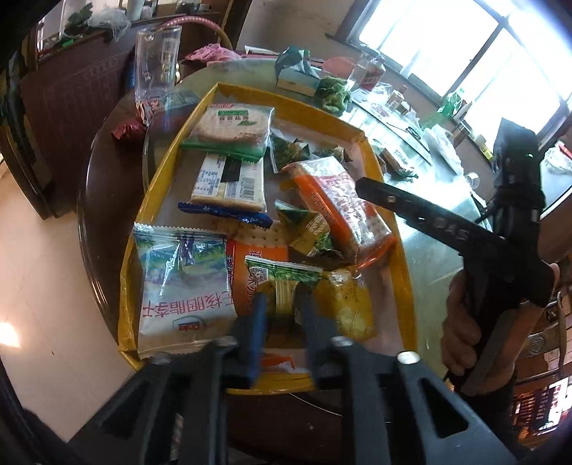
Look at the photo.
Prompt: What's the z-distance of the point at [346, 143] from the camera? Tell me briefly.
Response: Roughly 30.9 cm from the viewpoint.

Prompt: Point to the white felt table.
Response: The camera can't see the white felt table from here.

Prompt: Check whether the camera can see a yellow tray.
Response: Yes.

